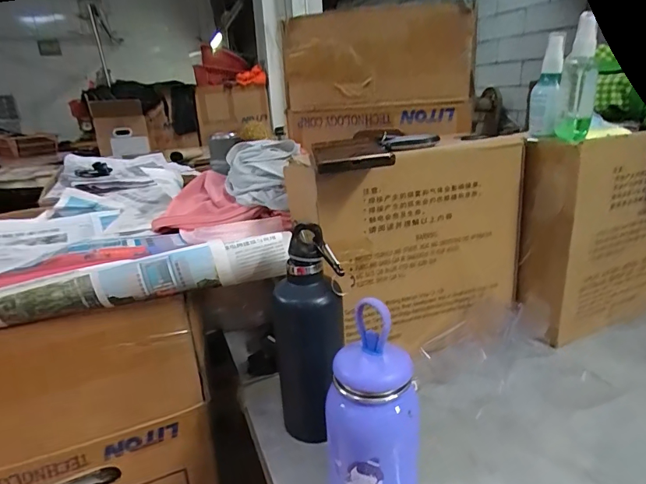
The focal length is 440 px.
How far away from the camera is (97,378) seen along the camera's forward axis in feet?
1.615

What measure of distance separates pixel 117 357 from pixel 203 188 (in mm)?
300

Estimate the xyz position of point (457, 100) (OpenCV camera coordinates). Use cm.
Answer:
(22.4, -23.5, 72.7)

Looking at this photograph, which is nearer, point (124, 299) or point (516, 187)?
point (124, 299)

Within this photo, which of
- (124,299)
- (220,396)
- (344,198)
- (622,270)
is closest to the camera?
(124,299)

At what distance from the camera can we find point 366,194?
1.640ft

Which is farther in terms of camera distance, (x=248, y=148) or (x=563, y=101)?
(x=248, y=148)

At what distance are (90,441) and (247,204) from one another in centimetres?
35.2

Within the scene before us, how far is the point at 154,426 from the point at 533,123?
606mm

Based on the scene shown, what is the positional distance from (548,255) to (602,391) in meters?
0.172

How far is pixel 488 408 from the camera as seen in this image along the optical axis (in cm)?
50.4

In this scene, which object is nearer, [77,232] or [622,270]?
[622,270]

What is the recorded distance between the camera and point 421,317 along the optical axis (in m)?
0.581

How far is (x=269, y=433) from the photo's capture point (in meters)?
0.479

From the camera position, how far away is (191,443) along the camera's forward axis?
0.559m

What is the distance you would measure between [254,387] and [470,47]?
0.614 meters

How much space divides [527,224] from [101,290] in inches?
20.53

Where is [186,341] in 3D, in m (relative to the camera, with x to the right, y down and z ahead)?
(-0.161, 0.117, 0.517)

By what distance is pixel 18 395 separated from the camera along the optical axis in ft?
1.520

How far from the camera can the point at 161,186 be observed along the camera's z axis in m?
0.993

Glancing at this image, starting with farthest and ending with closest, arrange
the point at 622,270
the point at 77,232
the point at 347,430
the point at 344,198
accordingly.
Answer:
the point at 77,232, the point at 622,270, the point at 344,198, the point at 347,430

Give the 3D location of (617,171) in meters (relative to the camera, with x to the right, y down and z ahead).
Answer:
(0.366, -0.088, 0.543)

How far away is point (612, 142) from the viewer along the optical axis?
52.5 centimetres
